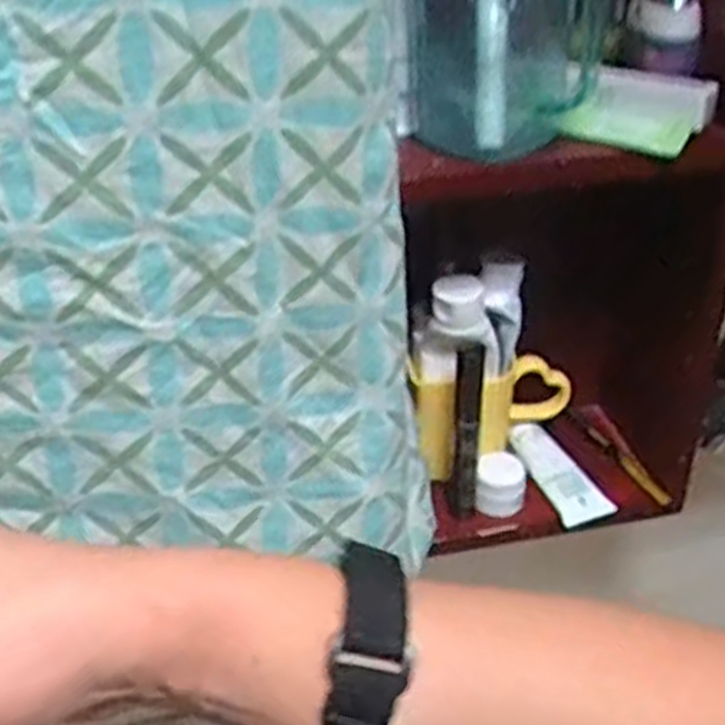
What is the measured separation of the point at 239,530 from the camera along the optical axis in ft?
1.688

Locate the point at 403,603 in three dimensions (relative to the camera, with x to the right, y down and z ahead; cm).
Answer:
(1.3, 7.9, 32.5)

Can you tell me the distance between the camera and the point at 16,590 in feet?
0.950

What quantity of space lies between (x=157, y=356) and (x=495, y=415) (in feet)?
1.038

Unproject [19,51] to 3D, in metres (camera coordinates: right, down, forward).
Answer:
(-0.135, -0.122, 0.384)

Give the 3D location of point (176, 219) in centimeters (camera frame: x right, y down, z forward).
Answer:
(-8.2, -6.3, 43.0)

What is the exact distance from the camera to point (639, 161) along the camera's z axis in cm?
58.2

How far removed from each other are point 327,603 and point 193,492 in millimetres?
192

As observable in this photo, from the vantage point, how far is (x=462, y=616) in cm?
32.7

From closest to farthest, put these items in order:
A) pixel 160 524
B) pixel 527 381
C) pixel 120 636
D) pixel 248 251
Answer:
pixel 120 636 < pixel 248 251 < pixel 160 524 < pixel 527 381

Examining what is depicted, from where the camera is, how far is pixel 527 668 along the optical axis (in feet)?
1.051

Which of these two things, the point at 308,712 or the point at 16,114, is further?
the point at 16,114

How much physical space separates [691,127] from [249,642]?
399 millimetres

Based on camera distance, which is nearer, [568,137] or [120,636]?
[120,636]

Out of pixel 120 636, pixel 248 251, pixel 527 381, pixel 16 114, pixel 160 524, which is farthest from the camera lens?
pixel 527 381

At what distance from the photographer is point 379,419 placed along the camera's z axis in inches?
20.07

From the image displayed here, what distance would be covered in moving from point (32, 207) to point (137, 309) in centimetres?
6.5

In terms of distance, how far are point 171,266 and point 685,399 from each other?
1.417 feet

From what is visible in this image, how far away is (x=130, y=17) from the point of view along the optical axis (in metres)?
0.384

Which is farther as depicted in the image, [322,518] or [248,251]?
[322,518]

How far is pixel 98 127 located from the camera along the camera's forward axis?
0.404 m

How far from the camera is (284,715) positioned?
31.3 centimetres

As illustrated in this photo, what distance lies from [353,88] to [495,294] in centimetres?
25.4
